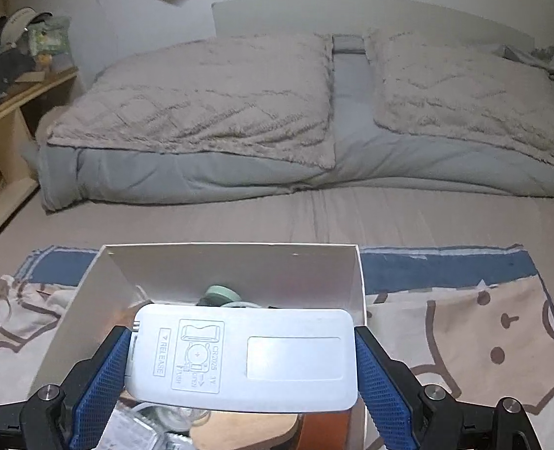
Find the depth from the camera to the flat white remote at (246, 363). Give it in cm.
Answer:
9.6 cm
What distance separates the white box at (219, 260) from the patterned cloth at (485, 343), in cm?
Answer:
35.8 cm
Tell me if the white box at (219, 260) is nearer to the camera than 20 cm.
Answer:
No
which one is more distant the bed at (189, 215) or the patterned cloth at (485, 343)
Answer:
The bed
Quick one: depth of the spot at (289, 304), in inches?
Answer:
14.5 in
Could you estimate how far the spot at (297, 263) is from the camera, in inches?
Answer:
12.7 in
